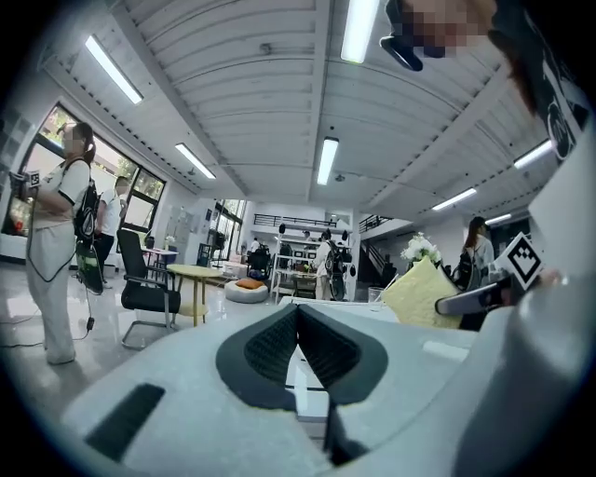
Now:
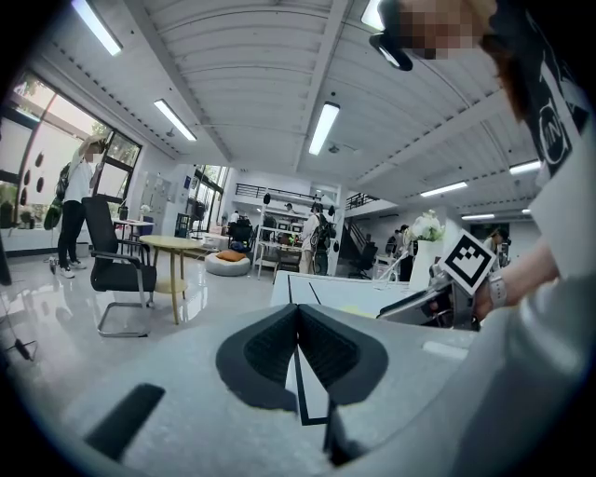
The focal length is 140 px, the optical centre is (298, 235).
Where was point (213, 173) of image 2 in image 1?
[232, 205]
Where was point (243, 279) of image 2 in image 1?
[261, 306]
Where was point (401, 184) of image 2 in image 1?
[412, 201]
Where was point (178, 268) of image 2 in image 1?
[200, 294]
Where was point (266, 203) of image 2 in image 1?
[282, 232]
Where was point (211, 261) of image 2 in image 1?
[231, 288]
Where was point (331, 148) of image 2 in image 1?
[338, 177]
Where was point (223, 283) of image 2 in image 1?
[242, 310]
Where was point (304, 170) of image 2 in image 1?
[316, 199]
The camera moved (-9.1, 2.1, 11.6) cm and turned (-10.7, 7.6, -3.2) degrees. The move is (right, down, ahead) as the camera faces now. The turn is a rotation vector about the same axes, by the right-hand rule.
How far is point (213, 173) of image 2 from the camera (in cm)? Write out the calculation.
In image 1: (232, 205)
Lens distortion: too large to triangulate
Depth by eye ≈ 411.9 cm
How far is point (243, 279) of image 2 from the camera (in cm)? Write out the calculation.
In image 1: (261, 306)
Lens distortion: too large to triangulate
Depth by eye ≈ 248.8 cm
